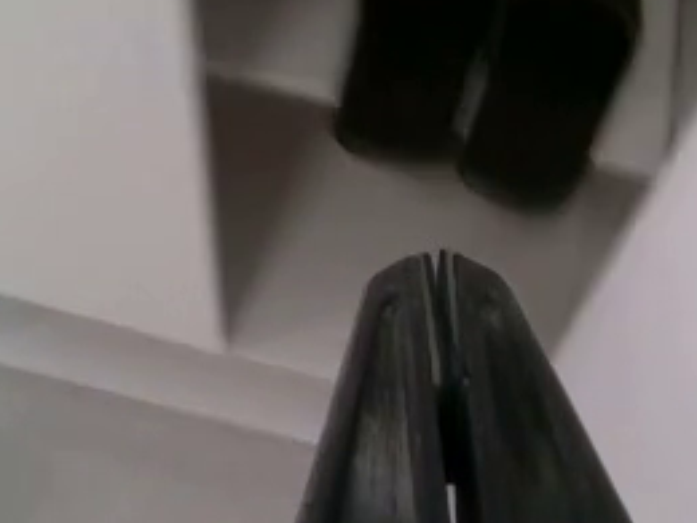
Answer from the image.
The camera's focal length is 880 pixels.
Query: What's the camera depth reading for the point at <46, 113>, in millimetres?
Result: 467
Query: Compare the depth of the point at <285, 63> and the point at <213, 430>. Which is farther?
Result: point at <213, 430>
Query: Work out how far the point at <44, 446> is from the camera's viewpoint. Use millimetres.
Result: 857
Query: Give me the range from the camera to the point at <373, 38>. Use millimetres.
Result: 603
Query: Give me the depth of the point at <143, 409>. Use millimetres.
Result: 862
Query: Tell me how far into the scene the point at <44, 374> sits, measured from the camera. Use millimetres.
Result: 872
